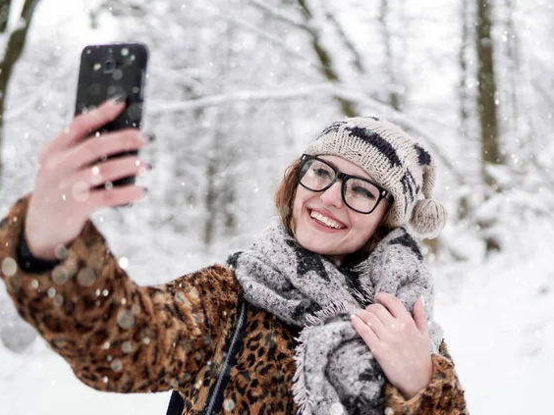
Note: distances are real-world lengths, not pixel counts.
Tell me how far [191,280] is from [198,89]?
7.51 meters

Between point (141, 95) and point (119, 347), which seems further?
point (119, 347)

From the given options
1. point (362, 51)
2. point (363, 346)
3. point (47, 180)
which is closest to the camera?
point (47, 180)

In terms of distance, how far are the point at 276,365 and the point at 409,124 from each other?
536 cm

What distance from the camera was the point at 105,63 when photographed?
1.08 meters

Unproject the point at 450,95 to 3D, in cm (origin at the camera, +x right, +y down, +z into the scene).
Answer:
(336, -217, 965)

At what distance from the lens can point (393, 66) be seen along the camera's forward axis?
860 cm

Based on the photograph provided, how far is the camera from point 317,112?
33.5 feet

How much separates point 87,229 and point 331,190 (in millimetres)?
951

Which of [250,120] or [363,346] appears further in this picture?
[250,120]

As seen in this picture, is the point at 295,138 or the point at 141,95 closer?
the point at 141,95

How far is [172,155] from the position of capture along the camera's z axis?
42.2ft

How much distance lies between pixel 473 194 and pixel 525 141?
2.23 m

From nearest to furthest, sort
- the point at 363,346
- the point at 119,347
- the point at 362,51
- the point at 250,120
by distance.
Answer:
the point at 119,347 < the point at 363,346 < the point at 362,51 < the point at 250,120

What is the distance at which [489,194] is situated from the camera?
687 cm

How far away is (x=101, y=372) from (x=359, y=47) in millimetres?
7606

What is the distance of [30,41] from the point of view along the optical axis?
8694 millimetres

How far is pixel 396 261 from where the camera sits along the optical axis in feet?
5.89

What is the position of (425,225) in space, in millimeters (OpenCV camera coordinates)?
(632, 75, 2115)

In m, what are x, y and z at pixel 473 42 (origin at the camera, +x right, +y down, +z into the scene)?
(3.27, -2.74, 8.27)

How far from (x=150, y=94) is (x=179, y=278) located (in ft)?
27.8

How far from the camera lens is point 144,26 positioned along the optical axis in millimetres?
8541

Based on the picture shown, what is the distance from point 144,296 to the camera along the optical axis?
1.27 metres
